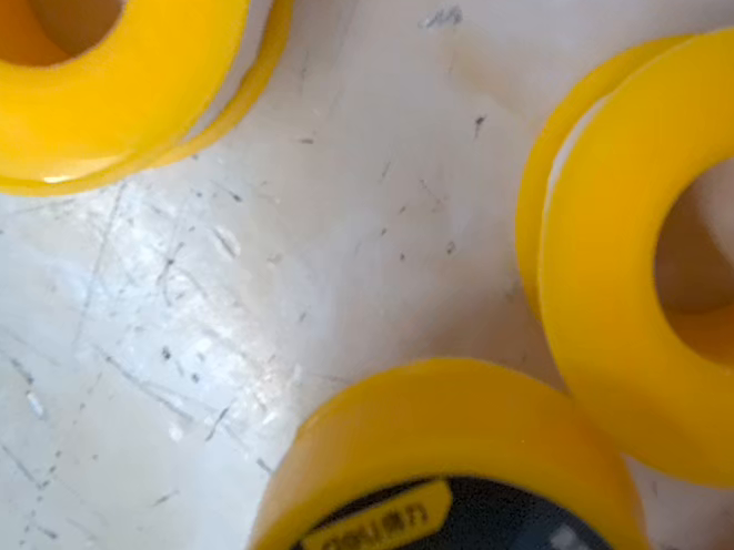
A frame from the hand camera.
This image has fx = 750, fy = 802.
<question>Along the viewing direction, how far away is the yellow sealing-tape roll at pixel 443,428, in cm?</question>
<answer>9 centimeters</answer>
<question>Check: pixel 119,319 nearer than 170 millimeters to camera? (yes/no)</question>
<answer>Yes</answer>
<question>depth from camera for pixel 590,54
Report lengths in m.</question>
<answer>0.11 meters</answer>
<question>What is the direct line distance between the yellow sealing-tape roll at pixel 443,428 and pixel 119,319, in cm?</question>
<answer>7 centimeters</answer>
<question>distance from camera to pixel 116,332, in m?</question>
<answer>0.13 meters</answer>
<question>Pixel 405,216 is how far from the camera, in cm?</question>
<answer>12 centimeters</answer>
